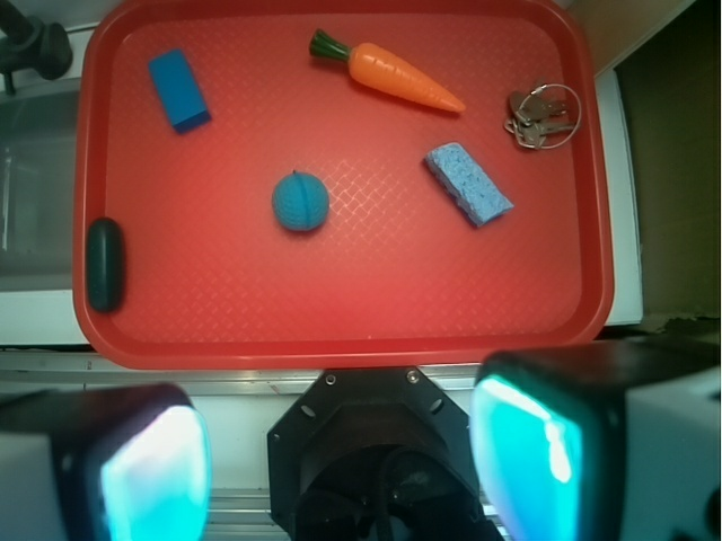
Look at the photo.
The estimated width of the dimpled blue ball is 3.8 centimetres.
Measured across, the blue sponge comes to 2.9 centimetres.
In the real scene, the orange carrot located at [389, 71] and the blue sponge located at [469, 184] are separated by 10.3 centimetres, point to point.
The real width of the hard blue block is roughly 3.0 centimetres.
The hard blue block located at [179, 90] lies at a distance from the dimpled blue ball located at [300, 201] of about 13.3 centimetres.
